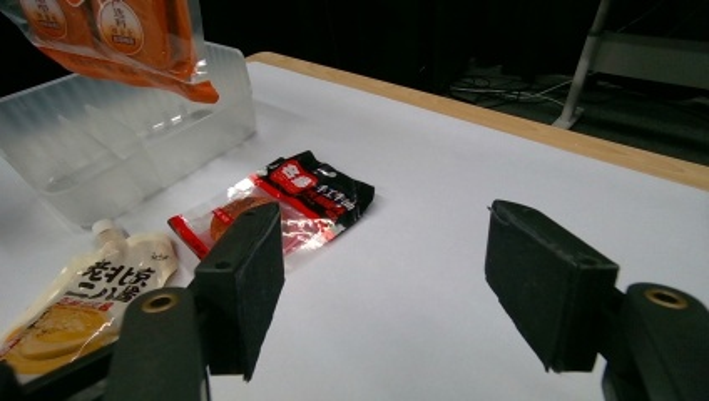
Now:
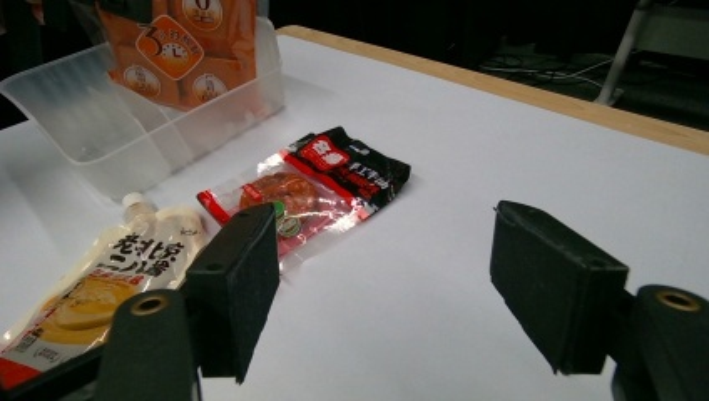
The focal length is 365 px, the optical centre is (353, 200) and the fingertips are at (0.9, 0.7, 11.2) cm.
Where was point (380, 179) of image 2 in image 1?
[346, 201]
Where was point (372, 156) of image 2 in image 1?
[339, 178]
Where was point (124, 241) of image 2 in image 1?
[94, 268]
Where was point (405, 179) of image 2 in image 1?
[370, 200]
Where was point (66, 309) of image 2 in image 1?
[31, 339]
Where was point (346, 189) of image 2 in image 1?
[314, 211]
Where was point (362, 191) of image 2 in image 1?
[328, 212]
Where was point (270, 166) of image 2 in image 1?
[240, 190]
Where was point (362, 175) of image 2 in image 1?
[329, 197]
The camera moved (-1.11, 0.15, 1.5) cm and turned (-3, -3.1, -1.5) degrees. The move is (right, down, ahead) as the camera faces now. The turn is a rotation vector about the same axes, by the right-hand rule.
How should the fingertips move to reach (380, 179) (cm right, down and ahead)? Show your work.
In image 1: (346, 201)
Lens distortion: small
Corrected for the turn = (346, 201) rotated by (3, 3.1, 1.5) degrees = (366, 182)
Disparity in x = 366 - 380 = -14 px
Pixels from centre = 366 - 353 = 13 px
Depth = (focal length * move right - pixels from centre * move ahead) / disparity = (365 * (-1.11) - 13 * 1.5) / (-14) = (-405.15 - 19.5) / (-14) = -424.65 / (-14) = 30.3 cm
Right of the camera = (x - centre x) * depth / focal length = (380 - 353) * 30.3 / 365 = 2.2 cm
Down from the camera = (y - centre y) * depth / focal length = (179 - 200) * 30.3 / 365 = -1.7 cm
Offset = (right, down, depth) - fingertips = (2.2, -1.7, 30.3) - (0.9, 0.7, 11.2) = (1.3, -2.4, 19.1) cm
Would the fingertips close on that exact spot? no
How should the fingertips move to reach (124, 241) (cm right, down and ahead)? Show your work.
In image 1: (94, 268)
Lens distortion: small
Corrected for the turn = (94, 268) rotated by (3, 3.1, 1.5) degrees = (123, 240)
Disparity in x = 123 - 124 = -1 px, too small to triangulate
Depth ~ 28.4 cm
Right of the camera ~ -18.0 cm
Down from the camera ~ 3.2 cm
Offset = (right, down, depth) - fingertips = (-18.0, 3.2, 28.4) - (0.9, 0.7, 11.2) = (-18.9, 2.5, 17.2) cm
Would the fingertips close on that exact spot? no
